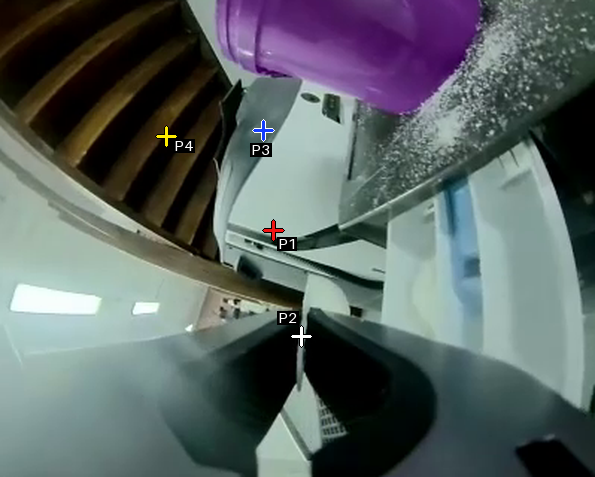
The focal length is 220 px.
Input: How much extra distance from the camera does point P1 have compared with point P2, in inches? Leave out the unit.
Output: 18.9
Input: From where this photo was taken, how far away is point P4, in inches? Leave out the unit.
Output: 49.4
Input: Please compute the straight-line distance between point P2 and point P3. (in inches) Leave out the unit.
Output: 18.2
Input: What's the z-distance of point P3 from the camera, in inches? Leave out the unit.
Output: 17.9
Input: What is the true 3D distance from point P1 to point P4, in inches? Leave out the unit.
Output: 48.0
